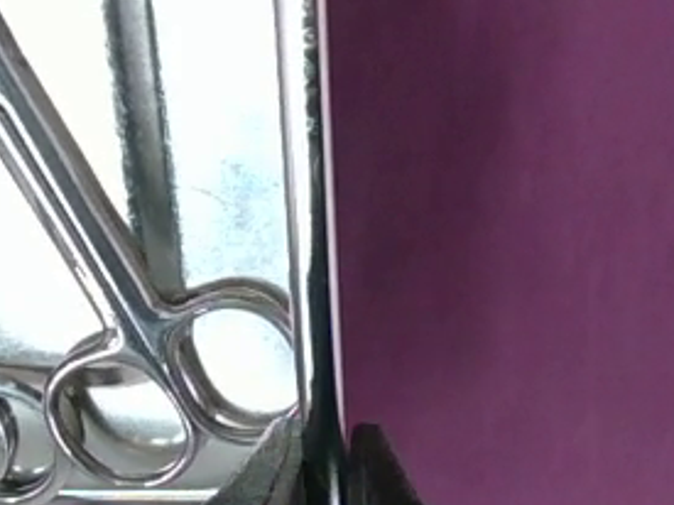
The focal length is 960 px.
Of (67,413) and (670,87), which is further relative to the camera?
(67,413)

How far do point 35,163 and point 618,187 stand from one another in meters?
0.091

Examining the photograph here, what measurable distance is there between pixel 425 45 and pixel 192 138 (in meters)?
0.038

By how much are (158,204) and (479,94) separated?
0.175ft

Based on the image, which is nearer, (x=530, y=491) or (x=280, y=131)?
(x=280, y=131)

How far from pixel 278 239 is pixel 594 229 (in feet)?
0.165

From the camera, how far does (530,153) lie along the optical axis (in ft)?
0.481

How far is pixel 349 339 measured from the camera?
16.2 cm

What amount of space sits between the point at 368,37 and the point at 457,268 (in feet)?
0.128

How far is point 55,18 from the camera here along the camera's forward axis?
0.478 feet

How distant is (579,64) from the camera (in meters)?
0.141

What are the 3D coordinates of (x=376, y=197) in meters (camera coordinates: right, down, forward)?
(0.006, -0.009, 0.152)

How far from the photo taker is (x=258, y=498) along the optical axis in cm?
10.9

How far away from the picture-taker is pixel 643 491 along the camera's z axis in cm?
16.6

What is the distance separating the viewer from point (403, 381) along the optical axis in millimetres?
163

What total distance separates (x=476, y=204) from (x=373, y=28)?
0.031 meters

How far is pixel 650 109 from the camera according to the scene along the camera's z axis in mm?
142

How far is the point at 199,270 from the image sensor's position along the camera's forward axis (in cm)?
15.8

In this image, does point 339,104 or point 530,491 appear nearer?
point 339,104

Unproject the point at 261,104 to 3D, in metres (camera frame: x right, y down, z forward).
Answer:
(-0.011, -0.022, 0.147)

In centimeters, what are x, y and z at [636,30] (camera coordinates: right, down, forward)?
(4.3, -3.2, 13.9)
